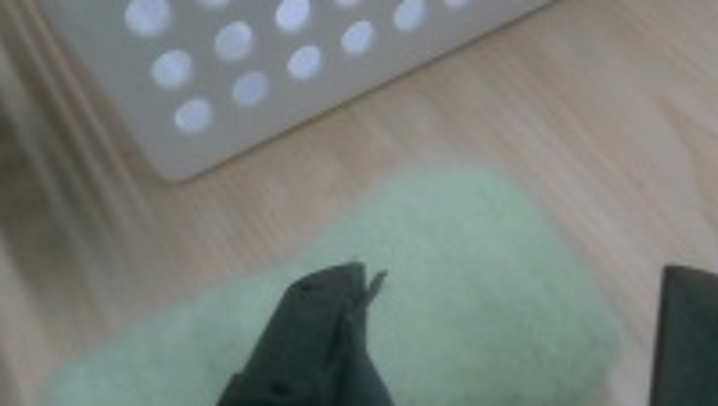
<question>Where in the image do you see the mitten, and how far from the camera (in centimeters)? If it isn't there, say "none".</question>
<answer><472, 328>, 14.5 centimeters</answer>
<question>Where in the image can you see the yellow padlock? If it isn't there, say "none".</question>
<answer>none</answer>
